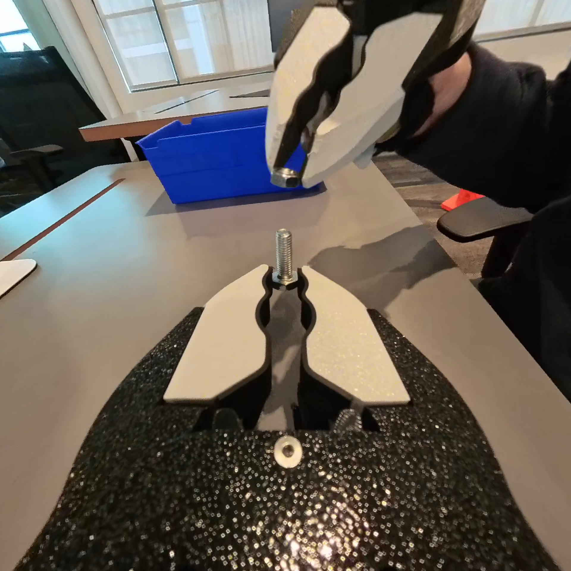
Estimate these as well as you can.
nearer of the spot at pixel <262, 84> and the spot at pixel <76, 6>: spot at pixel <262, 84>
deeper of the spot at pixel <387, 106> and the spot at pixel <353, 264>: spot at pixel <353, 264>
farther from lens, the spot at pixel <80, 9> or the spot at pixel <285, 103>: spot at pixel <80, 9>
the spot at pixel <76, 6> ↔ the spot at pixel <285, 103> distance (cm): 479.1
